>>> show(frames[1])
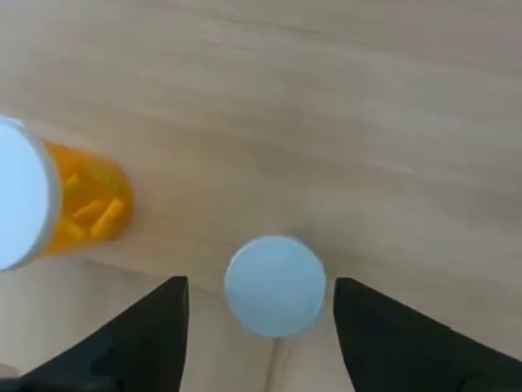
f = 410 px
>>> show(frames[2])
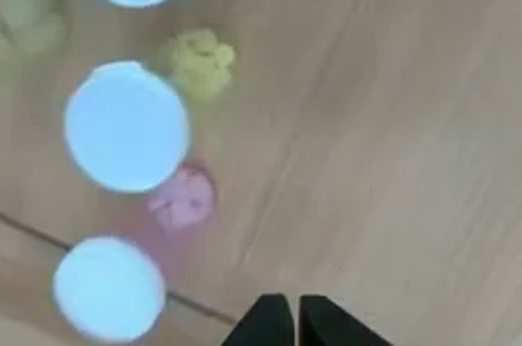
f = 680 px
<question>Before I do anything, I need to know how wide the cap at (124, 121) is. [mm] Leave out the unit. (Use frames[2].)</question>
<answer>27</answer>
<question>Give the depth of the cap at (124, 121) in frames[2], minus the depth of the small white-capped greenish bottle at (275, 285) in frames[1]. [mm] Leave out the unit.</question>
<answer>37</answer>
